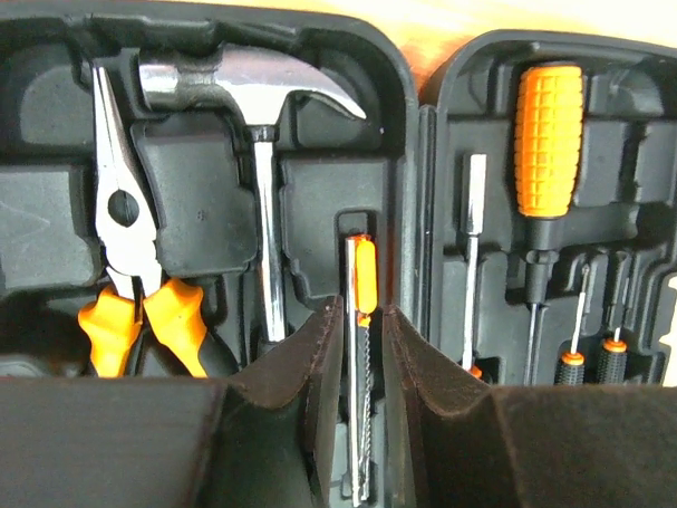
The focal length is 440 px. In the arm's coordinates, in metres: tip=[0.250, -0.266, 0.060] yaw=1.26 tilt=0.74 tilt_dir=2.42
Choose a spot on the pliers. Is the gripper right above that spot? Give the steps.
Pliers: at (109, 320)
Going straight down, the gripper lands at: (343, 295)
Gap right in the image ≈ -0.081 m
Gap up in the image ≈ -0.003 m
Image right, in the arm's axes = (cos(yaw), sin(yaw)) = (cos(1.26), sin(1.26)) = (0.306, 0.952)
Image up, in the arm's axes = (-sin(yaw), cos(yaw)) = (-0.952, 0.306)
Move = gap right · image right + gap up · image up = -0.081 · (0.306, 0.952) + (-0.003) · (-0.952, 0.306) = (-0.022, -0.078) m
Goal = tip + move = (0.250, -0.266) + (-0.022, -0.078) = (0.228, -0.344) m
Distance to move = √((-0.022)² + (-0.078)²) = 0.081 m
Lined up (within 0.02 m)? 0.081 ≥ 0.02, so no
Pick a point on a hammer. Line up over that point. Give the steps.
Hammer: at (247, 80)
Going straight down, the gripper lands at: (343, 295)
Gap right in the image ≈ -0.034 m
Gap up in the image ≈ 0.076 m
Image right, in the arm's axes = (cos(yaw), sin(yaw)) = (cos(1.26), sin(1.26)) = (0.306, 0.952)
Image up, in the arm's axes = (-sin(yaw), cos(yaw)) = (-0.952, 0.306)
Move = gap right · image right + gap up · image up = -0.034 · (0.306, 0.952) + 0.076 · (-0.952, 0.306) = (-0.083, -0.009) m
Goal = tip + move = (0.250, -0.266) + (-0.083, -0.009) = (0.167, -0.275) m
Distance to move = √((-0.083)² + (-0.009)²) = 0.083 m
Already lined up (within 0.02 m)? 0.083 ≥ 0.02, so no
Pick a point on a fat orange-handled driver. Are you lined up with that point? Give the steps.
Fat orange-handled driver: at (549, 117)
Going straight down, the gripper lands at: (343, 295)
Gap right in the image ≈ 0.086 m
Gap up in the image ≈ 0.071 m
Image right, in the arm's axes = (cos(yaw), sin(yaw)) = (cos(1.26), sin(1.26)) = (0.306, 0.952)
Image up, in the arm's axes = (-sin(yaw), cos(yaw)) = (-0.952, 0.306)
Move = gap right · image right + gap up · image up = 0.086 · (0.306, 0.952) + 0.071 · (-0.952, 0.306) = (-0.041, 0.104) m
Goal = tip + move = (0.250, -0.266) + (-0.041, 0.104) = (0.209, -0.162) m
Distance to move = √((-0.041)² + 0.104²) = 0.112 m
Lined up (within 0.02 m)? 0.112 ≥ 0.02, so no
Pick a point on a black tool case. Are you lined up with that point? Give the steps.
Black tool case: at (380, 176)
Going straight down, the gripper lands at: (343, 295)
Gap right in the image ≈ 0.014 m
Gap up in the image ≈ 0.045 m
Image right, in the arm's axes = (cos(yaw), sin(yaw)) = (cos(1.26), sin(1.26)) = (0.306, 0.952)
Image up, in the arm's axes = (-sin(yaw), cos(yaw)) = (-0.952, 0.306)
Move = gap right · image right + gap up · image up = 0.014 · (0.306, 0.952) + 0.045 · (-0.952, 0.306) = (-0.039, 0.027) m
Goal = tip + move = (0.250, -0.266) + (-0.039, 0.027) = (0.211, -0.239) m
Distance to move = √((-0.039)² + 0.027²) = 0.047 m
Lined up (within 0.02 m)? 0.047 ≥ 0.02, so no
